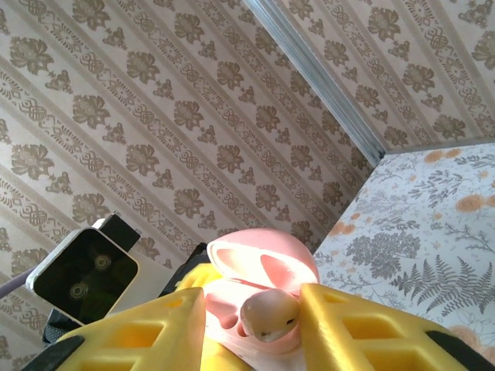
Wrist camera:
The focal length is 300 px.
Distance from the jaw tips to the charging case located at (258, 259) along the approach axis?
~16 mm.
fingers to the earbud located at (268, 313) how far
~7 mm.
